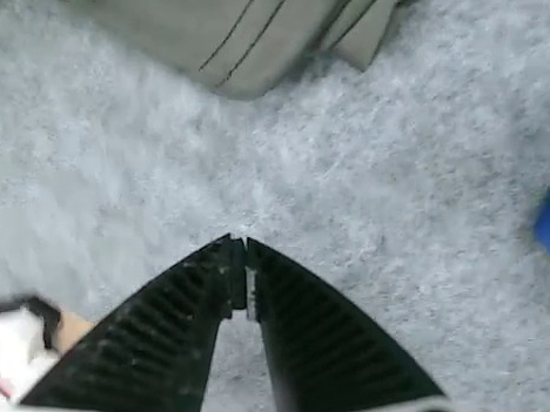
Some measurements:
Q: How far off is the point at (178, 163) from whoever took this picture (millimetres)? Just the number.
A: 185
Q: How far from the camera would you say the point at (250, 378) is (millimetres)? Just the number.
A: 239
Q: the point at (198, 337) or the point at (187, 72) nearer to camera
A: point at (198, 337)
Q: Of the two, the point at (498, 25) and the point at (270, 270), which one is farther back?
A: point at (498, 25)
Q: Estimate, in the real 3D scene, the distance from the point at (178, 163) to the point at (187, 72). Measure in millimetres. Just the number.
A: 33
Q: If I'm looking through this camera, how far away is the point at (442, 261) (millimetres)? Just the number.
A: 199
